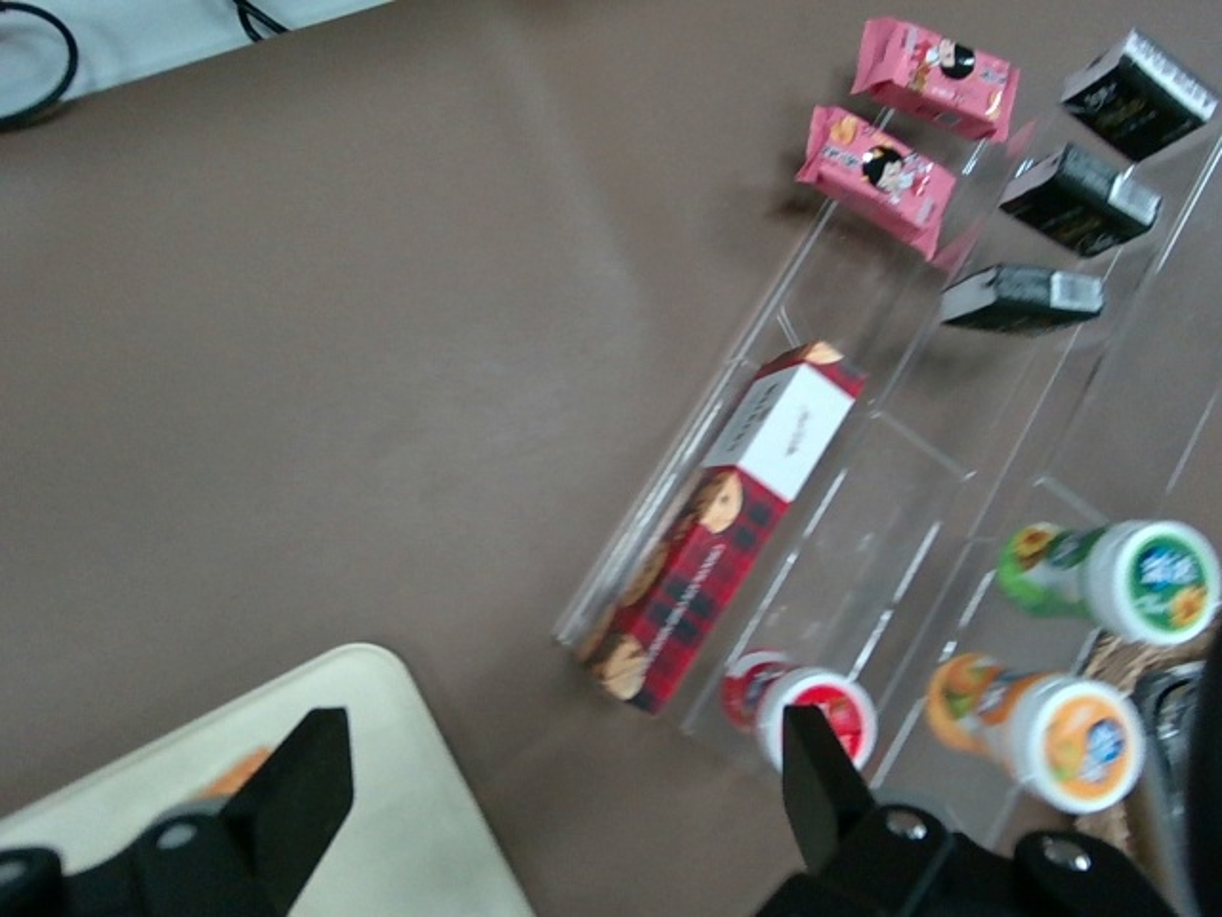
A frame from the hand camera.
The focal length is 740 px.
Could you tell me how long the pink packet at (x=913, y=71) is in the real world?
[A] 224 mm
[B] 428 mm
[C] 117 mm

[C]

